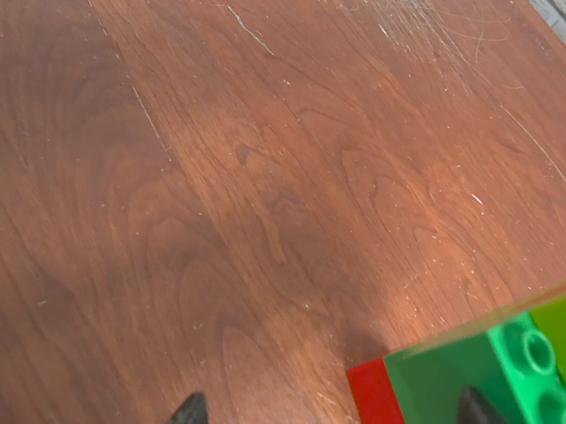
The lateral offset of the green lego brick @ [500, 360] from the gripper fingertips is 1.5 inches right.
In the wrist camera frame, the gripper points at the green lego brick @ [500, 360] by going up.
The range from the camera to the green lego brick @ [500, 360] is 3.7 inches.
